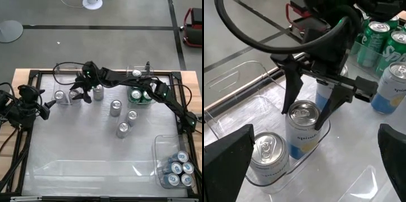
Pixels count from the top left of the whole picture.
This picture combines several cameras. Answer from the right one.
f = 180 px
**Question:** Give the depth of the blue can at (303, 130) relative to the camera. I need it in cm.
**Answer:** 29.4

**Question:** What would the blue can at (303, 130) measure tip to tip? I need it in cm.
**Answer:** 10.5

